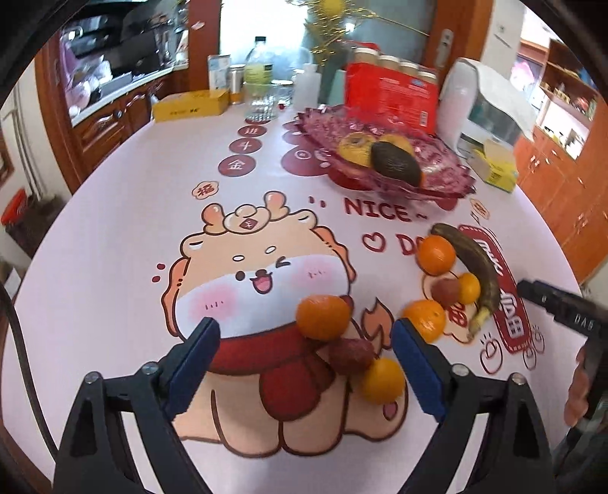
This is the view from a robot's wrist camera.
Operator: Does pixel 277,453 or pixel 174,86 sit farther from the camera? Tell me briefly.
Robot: Looks like pixel 174,86.
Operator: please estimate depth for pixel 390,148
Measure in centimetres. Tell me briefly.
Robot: Roughly 24.8 centimetres.
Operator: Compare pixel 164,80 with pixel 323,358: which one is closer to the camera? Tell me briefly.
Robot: Looks like pixel 323,358.
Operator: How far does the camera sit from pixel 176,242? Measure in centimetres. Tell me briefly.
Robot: Around 21.8 centimetres.
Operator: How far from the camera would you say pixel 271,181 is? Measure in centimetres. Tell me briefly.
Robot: About 29.4 centimetres from the camera.
